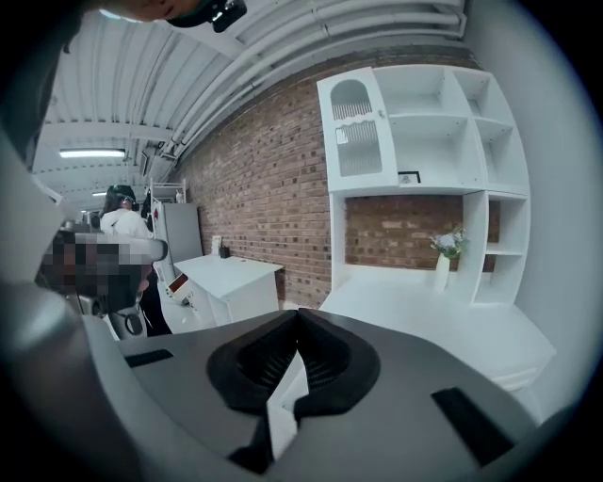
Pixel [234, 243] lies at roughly 1.511 meters from the camera.
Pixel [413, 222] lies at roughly 0.697 meters from the camera.
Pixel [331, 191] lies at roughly 0.609 meters from the camera.
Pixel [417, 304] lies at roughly 0.493 meters from the camera.
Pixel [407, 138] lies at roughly 0.562 meters from the camera.
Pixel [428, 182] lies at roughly 0.568 meters from the camera.
